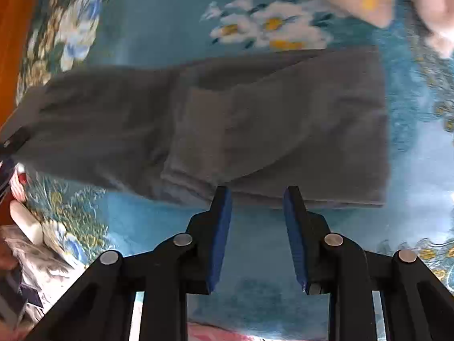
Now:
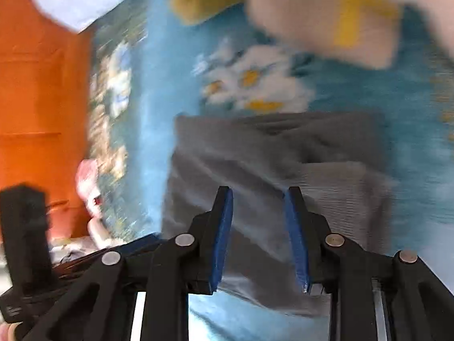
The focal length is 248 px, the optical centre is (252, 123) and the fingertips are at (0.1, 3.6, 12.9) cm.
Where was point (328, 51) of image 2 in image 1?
[354, 9]
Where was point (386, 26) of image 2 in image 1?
[389, 2]
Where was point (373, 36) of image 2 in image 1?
[382, 8]
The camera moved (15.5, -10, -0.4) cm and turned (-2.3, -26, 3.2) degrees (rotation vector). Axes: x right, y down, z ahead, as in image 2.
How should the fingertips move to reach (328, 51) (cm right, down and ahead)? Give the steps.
Same point in image 1: (354, 9)
Lens distortion: too large to triangulate
Estimated depth ≈ 17.4 cm
Right of the camera ≈ 5.7 cm
Down from the camera ≈ -5.4 cm
From the fingertips = (right, down, depth) - fingertips = (5.7, -5.4, 17.4) - (0.1, 3.6, 12.9) = (5.6, -9.0, 4.5) cm
If I closed now, would that point be between the fingertips? no
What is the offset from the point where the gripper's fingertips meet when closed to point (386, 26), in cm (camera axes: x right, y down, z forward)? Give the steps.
Same point in image 1: (389, 2)
Lens distortion: too large to triangulate
Estimated depth ≈ 14.9 cm
Right of the camera ≈ 9.6 cm
Down from the camera ≈ -7.0 cm
From the fingertips = (right, down, depth) - fingertips = (9.6, -7.0, 14.9) - (0.1, 3.6, 12.9) = (9.5, -10.6, 2.0) cm
If I closed now, would that point be between the fingertips? no
